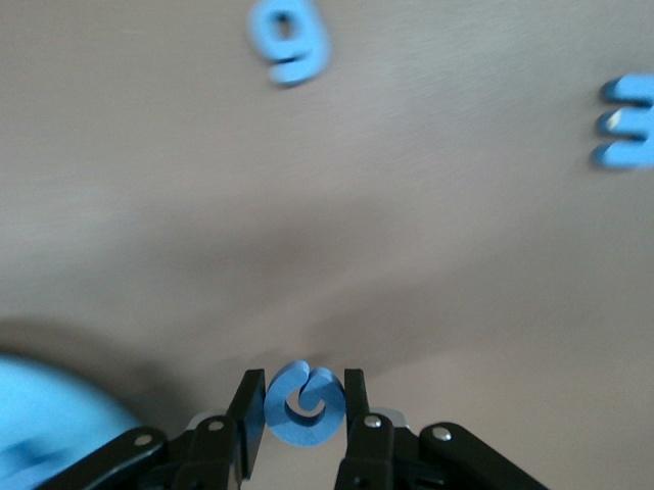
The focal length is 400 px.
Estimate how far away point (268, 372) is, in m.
0.193
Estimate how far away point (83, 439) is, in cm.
18.9
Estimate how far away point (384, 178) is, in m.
0.177
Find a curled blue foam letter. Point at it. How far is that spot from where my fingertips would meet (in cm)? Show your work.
Where the fingertips would meet: pixel (303, 390), depth: about 16.4 cm
Curled blue foam letter: pixel (305, 431), depth: about 14.8 cm
Ahead = object depth - fingertip depth = 14.8 - 16.4 = -1.6 cm
Right of the fingertips: about 0.2 cm
Down from the fingertips: about 1.0 cm
Distance = sqrt(ahead^2 + right^2 + down^2) = sqrt((-1.6)^2 + 0.2^2 + 1.0^2) = 1.9 cm
